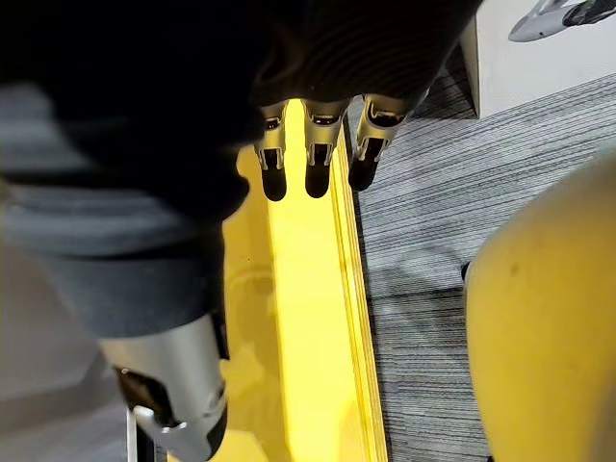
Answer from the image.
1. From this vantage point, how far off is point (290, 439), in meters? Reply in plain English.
The camera is separated from point (290, 439) by 0.480 m.
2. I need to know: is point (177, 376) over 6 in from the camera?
No.
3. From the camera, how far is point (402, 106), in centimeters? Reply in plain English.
From the viewpoint of this photo, point (402, 106) is 8.8 cm away.
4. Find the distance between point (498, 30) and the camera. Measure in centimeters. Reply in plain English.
From the viewpoint of this photo, point (498, 30) is 35.8 cm away.
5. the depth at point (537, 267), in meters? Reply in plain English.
In camera coordinates, point (537, 267) has a depth of 0.129 m.
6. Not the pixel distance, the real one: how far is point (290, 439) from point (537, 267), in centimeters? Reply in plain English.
The direct distance between point (290, 439) and point (537, 267) works out to 48.6 cm.
